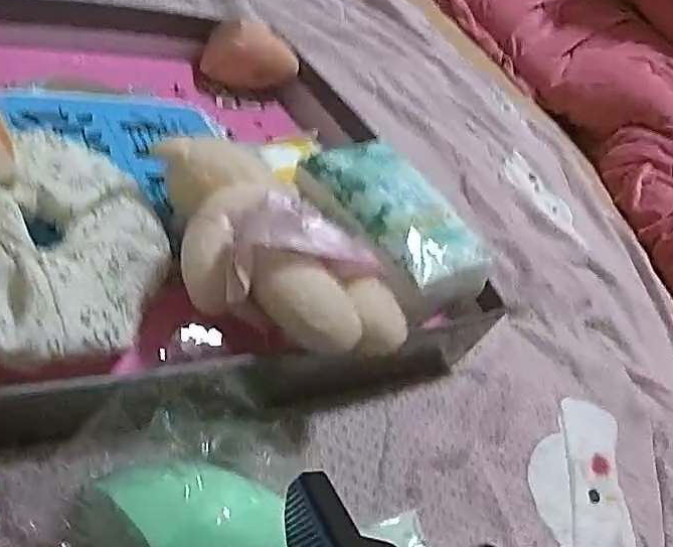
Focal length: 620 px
From where this photo was taken, how far away is the point at x=447, y=16? (Unit: centimeters) Leave out the unit.

84.0

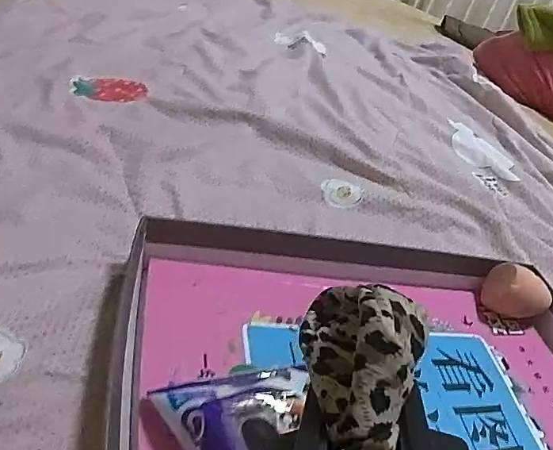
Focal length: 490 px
From where this photo was taken, how far away is the point at x=132, y=368? (Unit: centimeters) Leave out the unit.

21.9

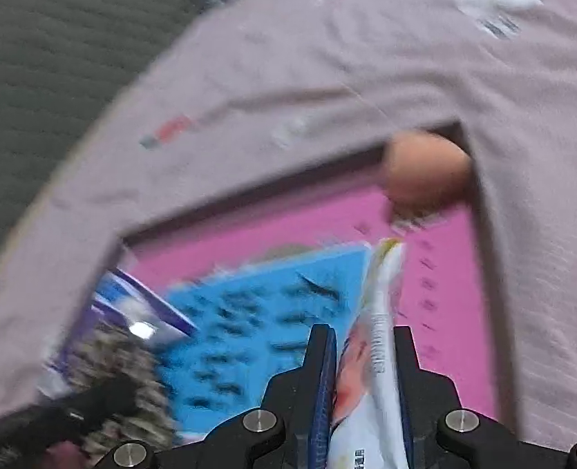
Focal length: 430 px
From where this photo was taken, how far away is the point at x=246, y=228? (Unit: centimeters) Leave out the unit.

31.1

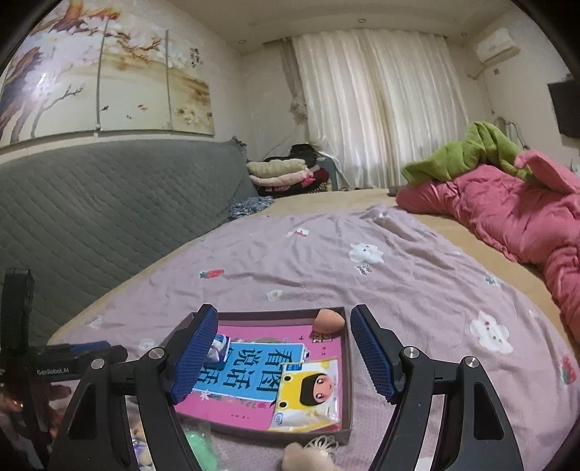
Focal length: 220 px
From where this photo was taken, how far away is the point at x=458, y=272? (Unit: centimeters) Leave out the unit.

38.5

